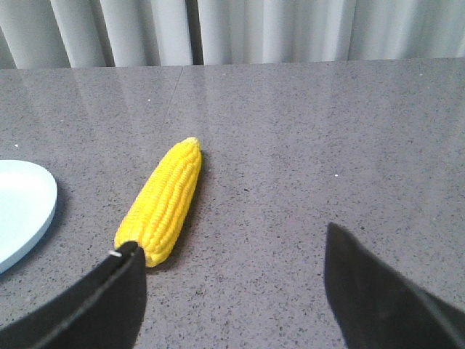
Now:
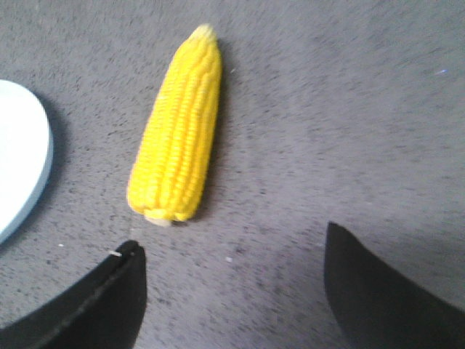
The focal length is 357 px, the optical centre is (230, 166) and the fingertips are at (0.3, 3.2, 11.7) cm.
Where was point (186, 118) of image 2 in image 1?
[171, 187]
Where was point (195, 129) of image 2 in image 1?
[177, 195]
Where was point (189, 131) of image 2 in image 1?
[172, 196]
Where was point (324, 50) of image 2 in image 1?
[278, 162]
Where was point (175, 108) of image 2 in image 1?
[164, 180]
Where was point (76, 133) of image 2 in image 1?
[76, 204]
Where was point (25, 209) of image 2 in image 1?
[17, 255]
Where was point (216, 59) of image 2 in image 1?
[198, 157]
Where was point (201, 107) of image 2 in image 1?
[184, 182]
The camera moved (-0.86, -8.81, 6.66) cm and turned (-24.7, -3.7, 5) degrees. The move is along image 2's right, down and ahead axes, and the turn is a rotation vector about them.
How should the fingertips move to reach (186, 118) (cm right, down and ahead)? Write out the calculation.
Match in image 1: (171, 187)
Lens distortion: small
Corrected for the turn = (171, 187) rotated by (24.7, 3.7, -5) degrees = (187, 32)
Shift in y = 32 - 118 = -86 px
Pixels from centre = 32 - 166 = -134 px
Depth = (focal length · move down - pixels from centre · move ahead) / shift = (357 · (-8.81) - (-134) · 6.66) / (-86) = (-3145.17 - (-892.44)) / (-86) = -2252.73 / (-86) = 26.2 cm
Right of the camera = (x - centre x) · depth / focal length = (186 - 230) · 26.2 / 357 = -3.2 cm
Down from the camera = (y - centre y) · depth / focal length = (118 - 166) · 26.2 / 357 = -3.5 cm
Offset = (right, down, depth) - fingertips = (-3.2, -3.5, 26.2) - (0.3, 3.2, 11.7) = (-3.5, -6.7, 14.5) cm
Is that point where the fingertips would close? no
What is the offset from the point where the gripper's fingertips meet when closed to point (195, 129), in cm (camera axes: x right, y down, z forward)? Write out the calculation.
Match in image 1: (177, 195)
Lens distortion: small
Corrected for the turn = (177, 195) rotated by (24.7, 3.7, -5) degrees = (194, 40)
Shift in y = 40 - 129 = -89 px
Pixels from centre = 40 - 166 = -126 px
Depth = (focal length · move down - pixels from centre · move ahead) / shift = (357 · (-8.81) - (-126) · 6.66) / (-89) = (-3145.17 - (-839.16)) / (-89) = -2306.01 / (-89) = 25.9 cm
Right of the camera = (x - centre x) · depth / focal length = (195 - 230) · 25.9 / 357 = -2.5 cm
Down from the camera = (y - centre y) · depth / focal length = (129 - 166) · 25.9 / 357 = -2.7 cm
Offset = (right, down, depth) - fingertips = (-2.5, -2.7, 25.9) - (0.3, 3.2, 11.7) = (-2.8, -5.9, 14.2) cm
Is that point where the fingertips would close? no
